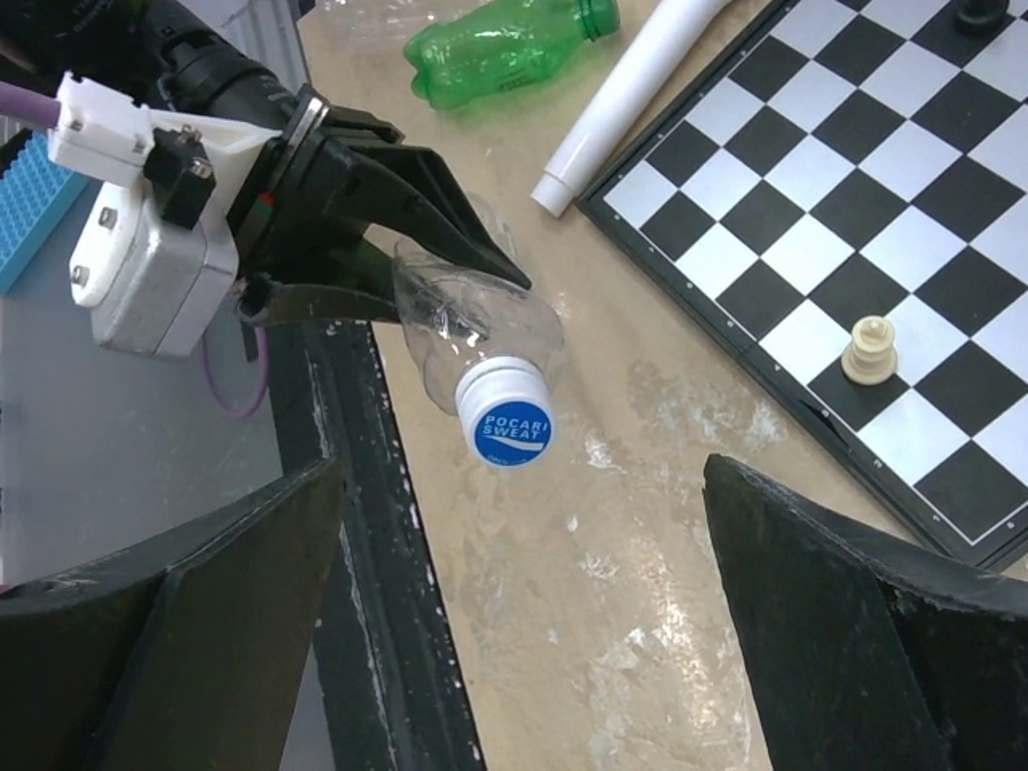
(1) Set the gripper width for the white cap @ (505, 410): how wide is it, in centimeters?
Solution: 2.8 centimeters
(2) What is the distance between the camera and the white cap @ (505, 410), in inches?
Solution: 7.5 inches
